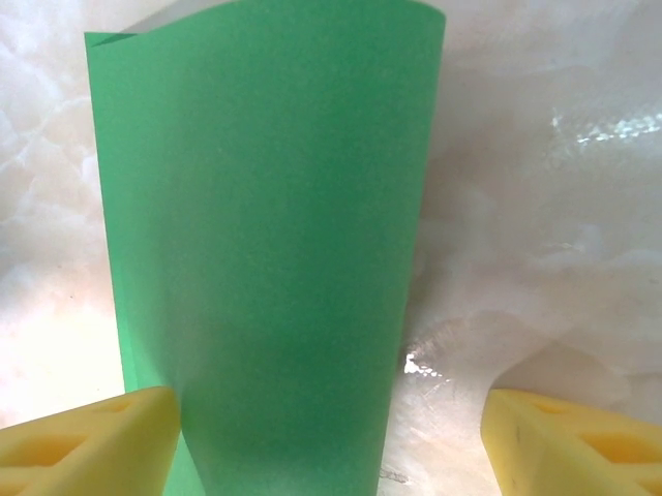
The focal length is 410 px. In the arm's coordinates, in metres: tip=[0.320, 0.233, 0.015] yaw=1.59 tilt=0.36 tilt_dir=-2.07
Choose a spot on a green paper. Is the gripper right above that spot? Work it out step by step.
Green paper: pixel (263, 124)
Where the gripper would land: (334, 405)
Gap right in the picture ~ -0.008 m
Gap up in the picture ~ 0.062 m
Picture right, in the arm's axes = (cos(yaw), sin(yaw)) = (cos(1.59), sin(1.59)) = (-0.019, 1.000)
Picture up, in the arm's axes = (-sin(yaw), cos(yaw)) = (-1.000, -0.019)
Move = gap right * picture right + gap up * picture up = -0.008 * (-0.019, 1.000) + 0.062 * (-1.000, -0.019) = (-0.062, -0.009) m
New position = tip + move = (0.320, 0.233) + (-0.062, -0.009) = (0.258, 0.224) m
Distance to move = sqrt((-0.062)**2 + (-0.009)**2) = 0.063 m
Lined up (within 0.02 m)? 0.063 >= 0.02, so no
